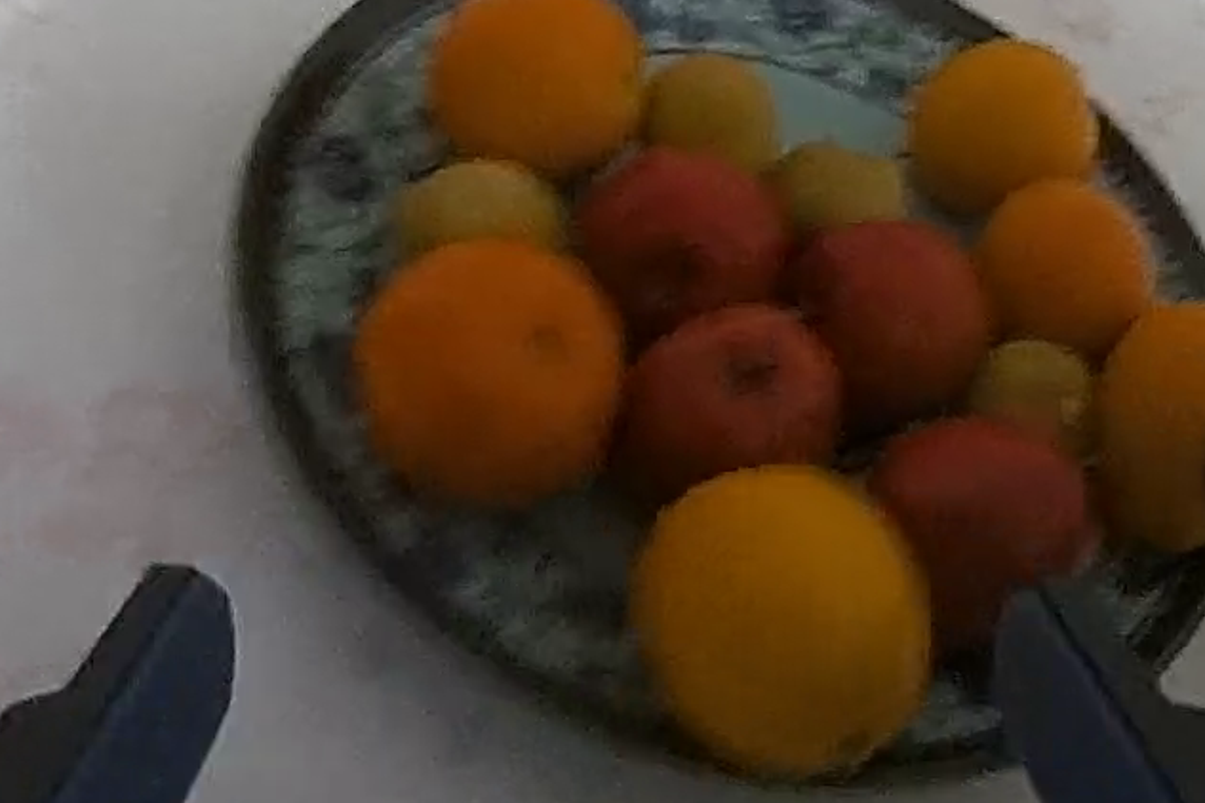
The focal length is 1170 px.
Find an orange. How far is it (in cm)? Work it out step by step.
Location: (492, 358)
Opposite edges: (489, 238), (489, 507)
Apparent size = 507 − 238 = 269 px
True size ≈ 3.4 cm
Depth = focal length × true size / apparent size = 1170 × 3.4 / 269 = 14.8 cm
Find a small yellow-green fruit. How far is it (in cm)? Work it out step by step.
Location: (482, 196)
Opposite edges: (397, 211), (561, 203)
Apparent size = √((561 − 397)² + (211 − 203)²) = 164 px
True size ≈ 2.5 cm
Depth = focal length × true size / apparent size = 1170 × 2.5 / 164 = 17.8 cm
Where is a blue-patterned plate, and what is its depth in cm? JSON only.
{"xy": [842, 33], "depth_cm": 24.1}
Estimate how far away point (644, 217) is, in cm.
16.9
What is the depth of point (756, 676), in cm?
12.2
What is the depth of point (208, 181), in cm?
19.6
